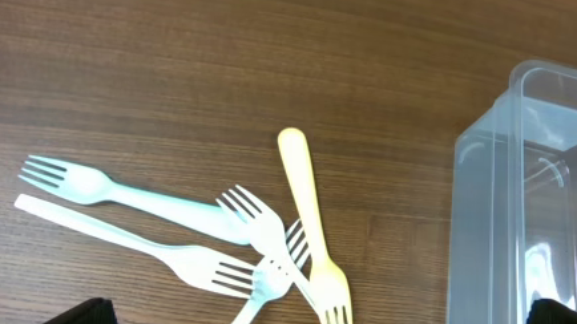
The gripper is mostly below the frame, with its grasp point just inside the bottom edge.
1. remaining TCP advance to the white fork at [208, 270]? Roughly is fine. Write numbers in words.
Sixteen centimetres
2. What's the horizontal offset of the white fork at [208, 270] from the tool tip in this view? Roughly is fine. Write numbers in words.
Eight centimetres left
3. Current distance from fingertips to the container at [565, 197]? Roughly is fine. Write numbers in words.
Thirty-five centimetres
